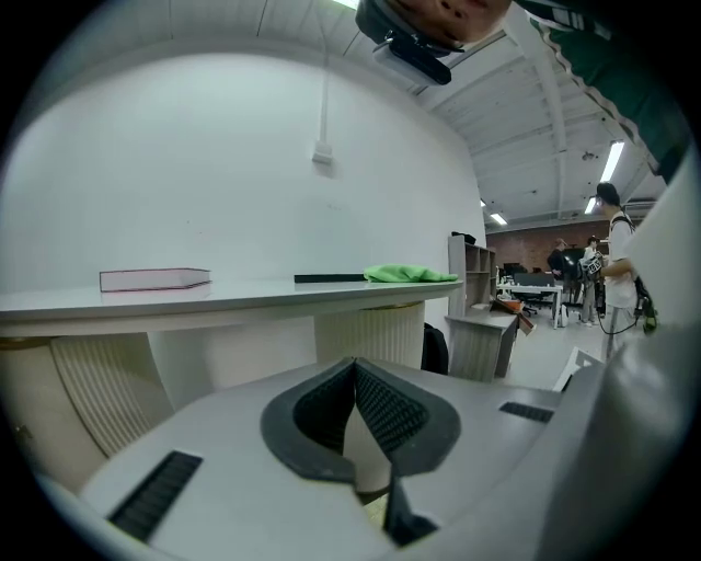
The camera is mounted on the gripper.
Seen from the camera, the white table located at column 218, row 298 lies at a depth of one hundred twelve millimetres.
The range from the camera to the black strip located at column 329, row 277 is three hundred seventeen millimetres.
Pixel column 302, row 346 has a depth from the camera of six hundred thirty-two millimetres.
The depth gap between the green rag located at column 411, row 273 and the farther pixel column 211, row 330 is two hundred six millimetres.
Of pixel column 414, row 279 and pixel column 439, row 300, the one with the larger depth is pixel column 439, row 300.
From the camera's viewpoint, the closer of pixel column 313, row 343 and pixel column 402, row 127 is pixel column 313, row 343.
The camera is separated from pixel column 463, row 169 by one thousand three hundred twenty-eight millimetres.
